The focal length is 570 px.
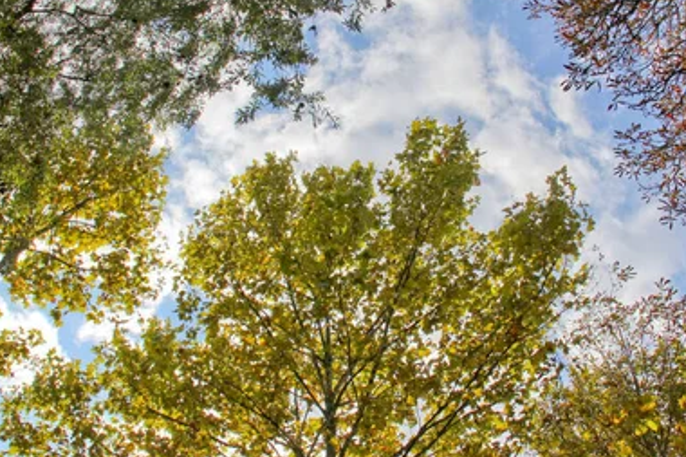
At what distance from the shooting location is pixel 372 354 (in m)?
5.35

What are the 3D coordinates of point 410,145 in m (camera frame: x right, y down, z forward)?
(0.76, -0.92, 6.23)

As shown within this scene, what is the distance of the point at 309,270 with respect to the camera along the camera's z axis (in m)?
5.35

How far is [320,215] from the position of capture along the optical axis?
5.67m

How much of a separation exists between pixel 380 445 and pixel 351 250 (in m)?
1.92

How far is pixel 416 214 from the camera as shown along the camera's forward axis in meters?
5.64

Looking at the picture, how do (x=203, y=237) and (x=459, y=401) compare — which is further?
(x=203, y=237)

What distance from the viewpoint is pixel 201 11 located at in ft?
19.6

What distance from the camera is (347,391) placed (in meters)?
5.79

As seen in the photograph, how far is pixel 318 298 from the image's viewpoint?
5.47m

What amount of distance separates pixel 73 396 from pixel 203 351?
165 centimetres

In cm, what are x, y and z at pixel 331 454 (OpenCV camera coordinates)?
(-10, 204, 516)

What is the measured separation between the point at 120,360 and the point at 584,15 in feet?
18.9

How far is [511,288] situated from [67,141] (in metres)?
5.57

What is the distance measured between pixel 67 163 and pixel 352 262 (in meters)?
6.79

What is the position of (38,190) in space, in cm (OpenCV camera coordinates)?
(-336, -42, 641)

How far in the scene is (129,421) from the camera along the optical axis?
5762 millimetres

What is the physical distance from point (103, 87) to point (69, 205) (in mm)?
5013

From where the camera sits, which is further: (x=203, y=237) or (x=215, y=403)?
(x=203, y=237)

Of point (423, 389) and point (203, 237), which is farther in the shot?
point (203, 237)

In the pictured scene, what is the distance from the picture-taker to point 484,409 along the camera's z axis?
191 inches
